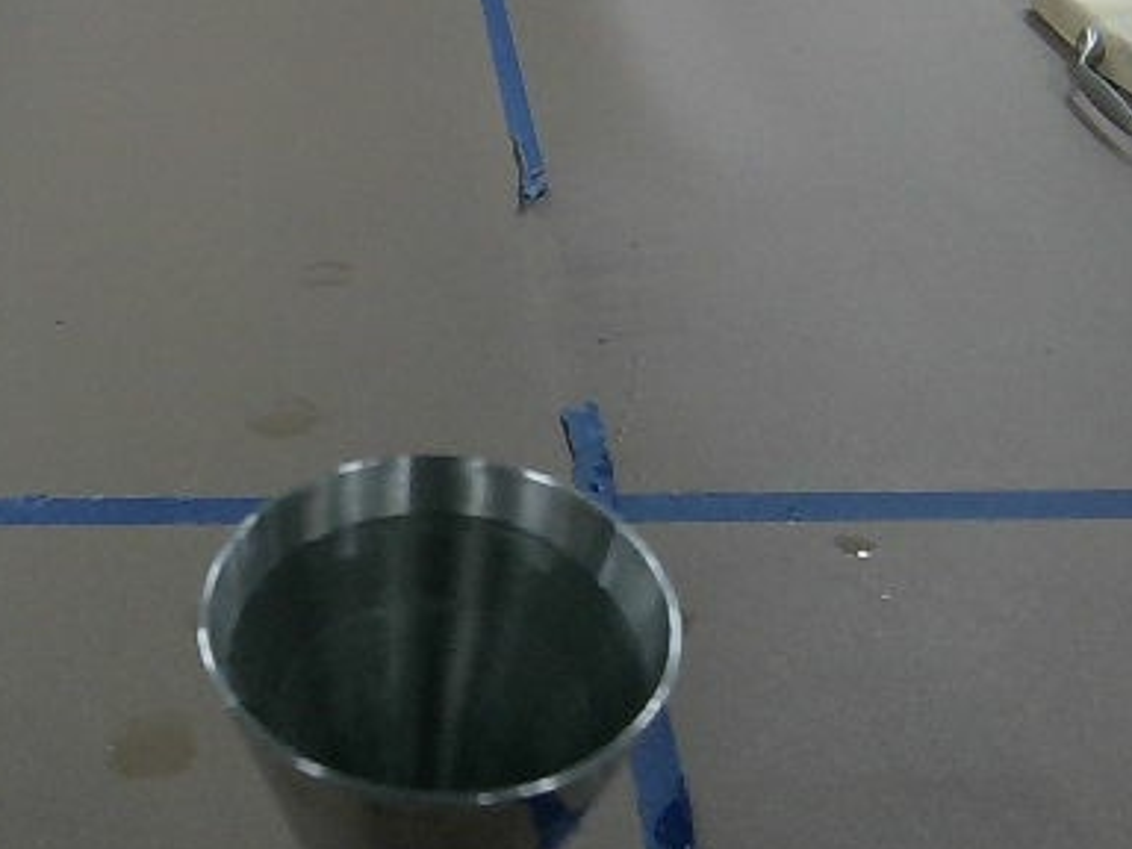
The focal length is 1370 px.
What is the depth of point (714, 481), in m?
0.335
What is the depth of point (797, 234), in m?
0.436
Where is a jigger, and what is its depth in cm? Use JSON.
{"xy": [440, 641], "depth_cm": 15.7}
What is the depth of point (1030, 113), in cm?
51.2
